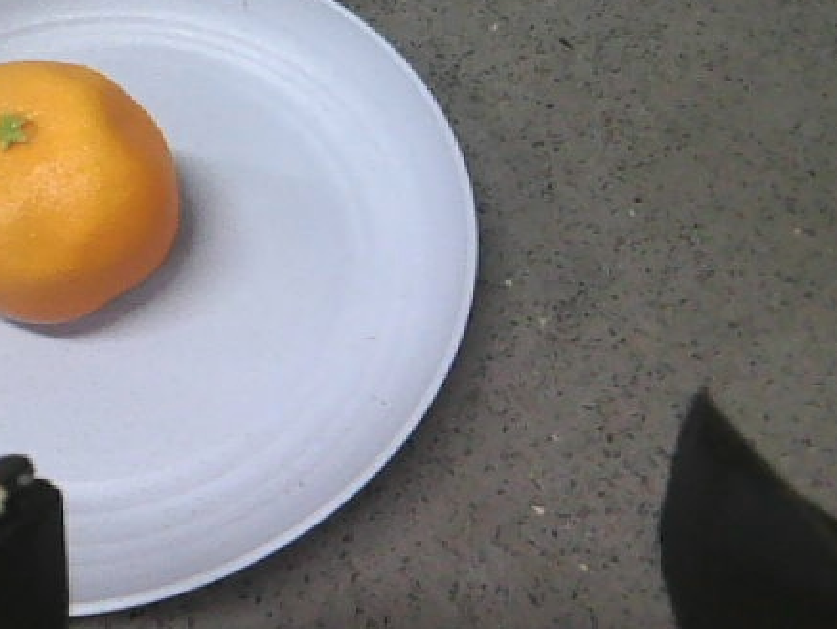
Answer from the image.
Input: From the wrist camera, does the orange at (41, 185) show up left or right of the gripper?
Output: left
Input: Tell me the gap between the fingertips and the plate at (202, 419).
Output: about 16.6 cm
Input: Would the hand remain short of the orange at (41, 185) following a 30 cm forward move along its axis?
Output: no
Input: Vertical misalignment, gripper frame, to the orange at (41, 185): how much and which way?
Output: 0.3 cm up
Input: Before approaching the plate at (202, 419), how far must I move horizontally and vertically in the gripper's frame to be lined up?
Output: 4.4 cm left; 7.0 cm down
